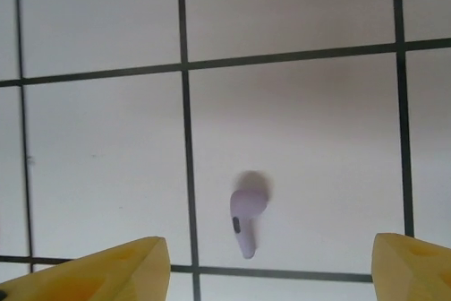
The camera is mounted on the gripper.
how much further does the gripper need to advance to be level with the earbud seen at (247, 219)
0.058 m.
Side offset from my fingertips to the earbud seen at (247, 219)?
Left 0.009 m.
